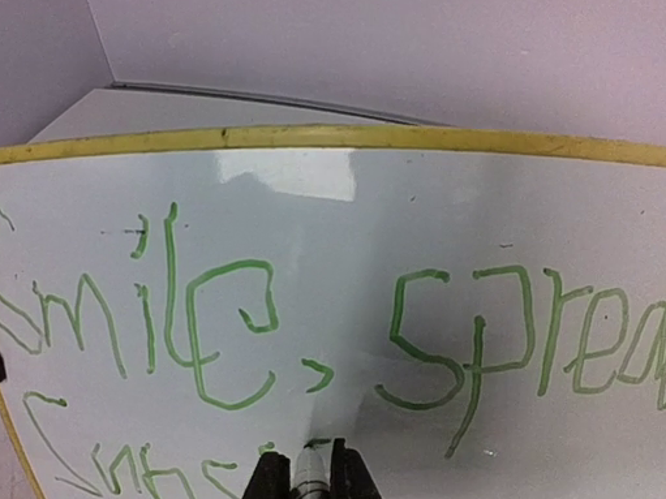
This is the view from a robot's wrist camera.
[request] What distance is the spot at pixel x=485, y=467 from the camera at, in cm?
[reply] roughly 13.2 cm
[request] Work out how far the marker seen at x=312, y=498 is from the spot at pixel x=84, y=43. (Unit: cm)
[reply] roughly 71.8 cm
[request] Of the spot at pixel x=468, y=39 and the marker seen at x=312, y=498, which is a longer way from the camera?
[reply] the spot at pixel x=468, y=39
[request] How far back from the lens is the spot at pixel x=84, y=43, in cm?
[reply] roughly 56.7 cm
[request] Now find how far the spot at pixel x=528, y=65 is from the spot at pixel x=485, y=467. (Unit: cm)
[reply] roughly 39.4 cm
[request] the spot at pixel x=528, y=65 or the spot at pixel x=201, y=284 nearer to camera
[reply] the spot at pixel x=201, y=284
[request] How much distance lies between the spot at pixel x=468, y=39 and the spot at pixel x=201, y=284, point to point, in cm?
[reply] roughly 39.5 cm
